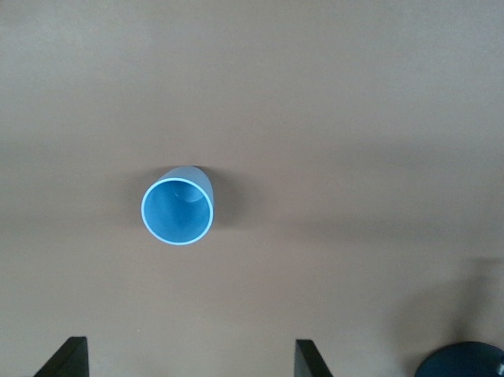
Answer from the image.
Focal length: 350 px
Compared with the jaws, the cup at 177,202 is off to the left.
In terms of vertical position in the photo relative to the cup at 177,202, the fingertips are further down.
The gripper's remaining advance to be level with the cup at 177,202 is 326 mm.
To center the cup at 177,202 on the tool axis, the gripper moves 41 mm to the left and 46 mm up.
